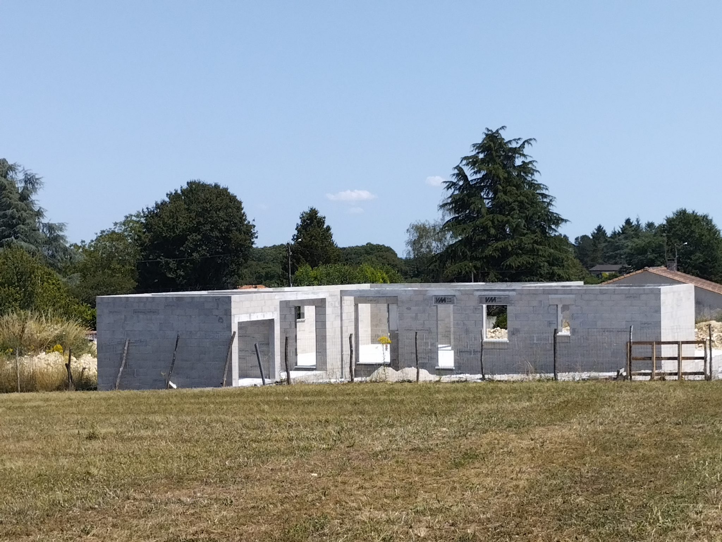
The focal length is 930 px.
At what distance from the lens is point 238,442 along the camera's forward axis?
1396 cm

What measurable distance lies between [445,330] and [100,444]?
21.1 meters

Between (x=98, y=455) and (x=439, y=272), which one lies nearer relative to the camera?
(x=98, y=455)

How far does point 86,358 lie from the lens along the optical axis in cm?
2958

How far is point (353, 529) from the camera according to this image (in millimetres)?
8945

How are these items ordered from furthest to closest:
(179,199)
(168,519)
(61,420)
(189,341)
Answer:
1. (179,199)
2. (189,341)
3. (61,420)
4. (168,519)

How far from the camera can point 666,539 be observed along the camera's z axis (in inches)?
331

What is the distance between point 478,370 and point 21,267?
65.9ft

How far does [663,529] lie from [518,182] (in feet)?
153

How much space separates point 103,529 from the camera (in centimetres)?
909

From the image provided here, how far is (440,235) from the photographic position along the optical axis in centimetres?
7306

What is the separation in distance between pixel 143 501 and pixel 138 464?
7.58 ft

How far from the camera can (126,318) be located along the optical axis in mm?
25109

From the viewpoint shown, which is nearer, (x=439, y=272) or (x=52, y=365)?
(x=52, y=365)

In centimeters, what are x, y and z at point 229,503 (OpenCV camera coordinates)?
(-140, 247, 993)

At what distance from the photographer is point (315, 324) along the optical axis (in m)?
29.5

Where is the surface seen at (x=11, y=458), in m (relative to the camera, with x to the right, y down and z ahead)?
(-4.92, 2.64, 13.12)

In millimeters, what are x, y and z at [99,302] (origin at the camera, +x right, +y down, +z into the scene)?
(-7162, 863, 25531)

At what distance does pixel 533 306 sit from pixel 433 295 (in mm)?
2959

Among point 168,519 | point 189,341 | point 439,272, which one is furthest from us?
point 439,272

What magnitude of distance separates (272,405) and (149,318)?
24.7 feet

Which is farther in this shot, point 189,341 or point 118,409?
point 189,341

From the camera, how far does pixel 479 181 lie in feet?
180
